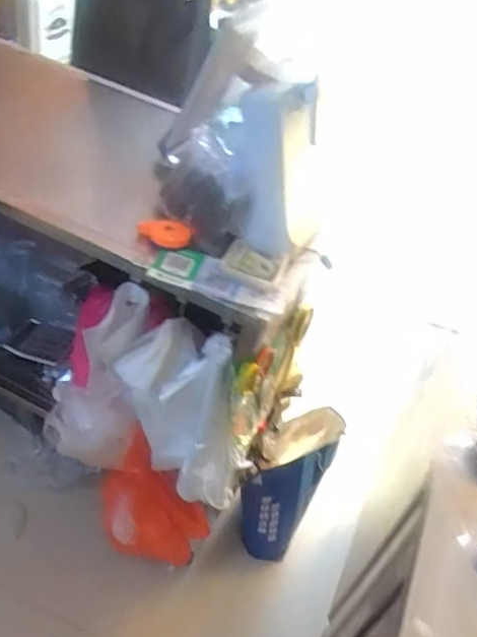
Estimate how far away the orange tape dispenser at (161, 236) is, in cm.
113.9
